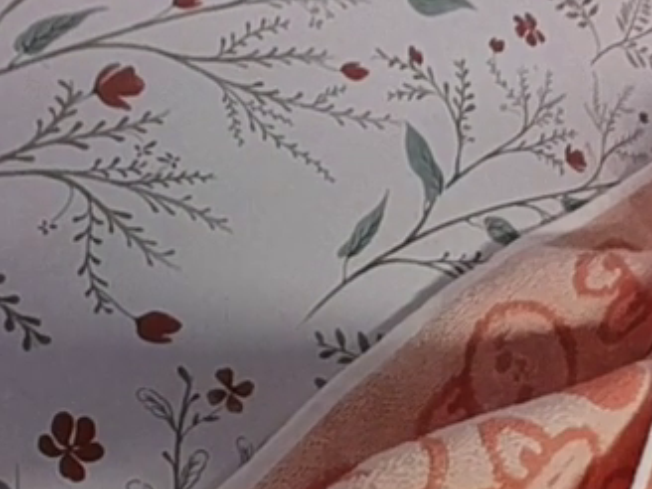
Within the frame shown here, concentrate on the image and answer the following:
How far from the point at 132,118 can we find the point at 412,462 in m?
0.12

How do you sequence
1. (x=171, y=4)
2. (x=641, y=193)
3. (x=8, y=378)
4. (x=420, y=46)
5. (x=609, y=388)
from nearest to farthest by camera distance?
1. (x=8, y=378)
2. (x=609, y=388)
3. (x=171, y=4)
4. (x=420, y=46)
5. (x=641, y=193)

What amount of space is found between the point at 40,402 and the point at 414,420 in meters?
0.11

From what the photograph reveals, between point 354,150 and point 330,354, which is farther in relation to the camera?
point 354,150

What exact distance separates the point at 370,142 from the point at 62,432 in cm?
13.1

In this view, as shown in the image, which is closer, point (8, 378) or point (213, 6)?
point (8, 378)

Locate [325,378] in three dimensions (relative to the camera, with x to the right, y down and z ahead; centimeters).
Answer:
(0.0, 3.8, 19.2)

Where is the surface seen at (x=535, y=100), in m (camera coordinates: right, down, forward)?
(0.083, -0.059, 0.259)

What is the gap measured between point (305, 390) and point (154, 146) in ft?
0.28

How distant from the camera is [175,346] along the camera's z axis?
17.9 cm

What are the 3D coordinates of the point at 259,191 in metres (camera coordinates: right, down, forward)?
(-0.020, -0.016, 0.202)

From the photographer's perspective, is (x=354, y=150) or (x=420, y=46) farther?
(x=420, y=46)

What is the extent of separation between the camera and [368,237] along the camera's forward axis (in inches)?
8.31

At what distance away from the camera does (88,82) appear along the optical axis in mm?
192

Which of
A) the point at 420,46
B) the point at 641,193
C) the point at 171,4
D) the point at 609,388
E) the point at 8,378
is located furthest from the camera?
the point at 641,193

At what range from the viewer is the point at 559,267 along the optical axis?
0.22m

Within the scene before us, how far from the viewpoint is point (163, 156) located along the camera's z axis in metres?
0.19

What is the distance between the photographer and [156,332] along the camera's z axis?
0.584 feet

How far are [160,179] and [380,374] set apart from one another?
86 millimetres

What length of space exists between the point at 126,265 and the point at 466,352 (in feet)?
0.34

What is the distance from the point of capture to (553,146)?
25.5 cm

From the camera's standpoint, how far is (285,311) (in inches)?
7.63

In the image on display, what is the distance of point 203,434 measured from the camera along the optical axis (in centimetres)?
17.4
